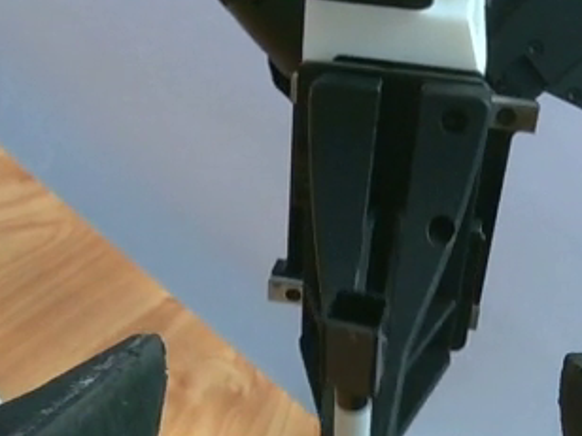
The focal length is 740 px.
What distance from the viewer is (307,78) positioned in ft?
0.770

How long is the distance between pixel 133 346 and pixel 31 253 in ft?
1.576

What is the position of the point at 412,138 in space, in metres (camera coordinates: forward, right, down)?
(0.223, 0.037, -0.024)

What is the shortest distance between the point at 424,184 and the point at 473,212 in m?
0.030

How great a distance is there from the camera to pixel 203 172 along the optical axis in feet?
2.379

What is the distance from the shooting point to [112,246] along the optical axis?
686 millimetres

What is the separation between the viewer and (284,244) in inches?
28.64

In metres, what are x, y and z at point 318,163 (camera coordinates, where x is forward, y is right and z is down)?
(0.226, 0.009, -0.016)

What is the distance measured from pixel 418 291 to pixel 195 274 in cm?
55.0

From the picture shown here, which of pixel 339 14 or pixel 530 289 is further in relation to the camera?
pixel 530 289

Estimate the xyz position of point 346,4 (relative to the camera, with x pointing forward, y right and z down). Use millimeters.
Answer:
(235, 18, -67)

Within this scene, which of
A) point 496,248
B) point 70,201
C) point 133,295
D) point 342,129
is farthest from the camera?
point 70,201

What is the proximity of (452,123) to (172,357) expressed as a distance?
440 millimetres

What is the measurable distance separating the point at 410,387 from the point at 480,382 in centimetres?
52.8

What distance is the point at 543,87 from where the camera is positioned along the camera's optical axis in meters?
0.296

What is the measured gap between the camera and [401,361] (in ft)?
0.681

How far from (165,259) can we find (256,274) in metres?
0.092

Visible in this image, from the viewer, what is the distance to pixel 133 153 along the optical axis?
0.733 meters

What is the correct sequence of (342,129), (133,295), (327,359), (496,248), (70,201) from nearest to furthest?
(327,359), (342,129), (133,295), (496,248), (70,201)

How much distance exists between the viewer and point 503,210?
685 mm

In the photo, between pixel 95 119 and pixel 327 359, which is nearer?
pixel 327 359

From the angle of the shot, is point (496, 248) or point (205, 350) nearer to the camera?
point (205, 350)

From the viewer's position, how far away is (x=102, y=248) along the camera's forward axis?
67.0 centimetres
